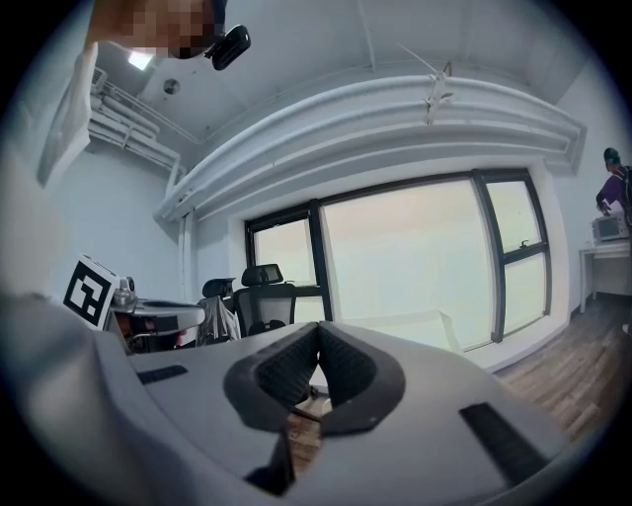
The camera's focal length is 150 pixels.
Input: Depth reading at the spot at pixel column 253, row 195 in mm?
Output: 1454
Input: Along the viewing direction, how far away is the spot at pixel column 406, row 138 in mm?
Output: 942
Input: What's the depth to the spot at pixel column 210, row 211 in mm?
Output: 1707
